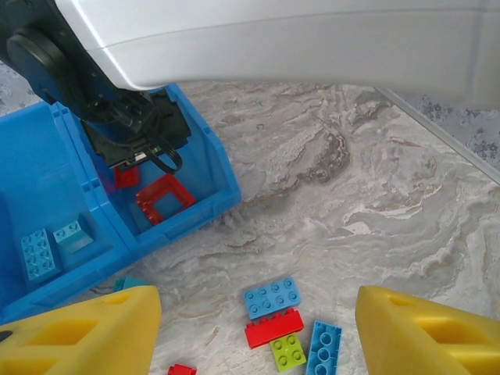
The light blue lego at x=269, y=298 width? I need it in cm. Best guess: 3.2 centimetres.
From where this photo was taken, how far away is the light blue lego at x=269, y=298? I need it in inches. 14.2 inches.
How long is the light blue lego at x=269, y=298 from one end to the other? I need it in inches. I'd say 2.5 inches.
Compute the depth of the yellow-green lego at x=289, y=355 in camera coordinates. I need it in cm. Estimated at 33.0 centimetres.
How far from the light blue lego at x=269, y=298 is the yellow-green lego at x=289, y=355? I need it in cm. I get 6.2 centimetres.
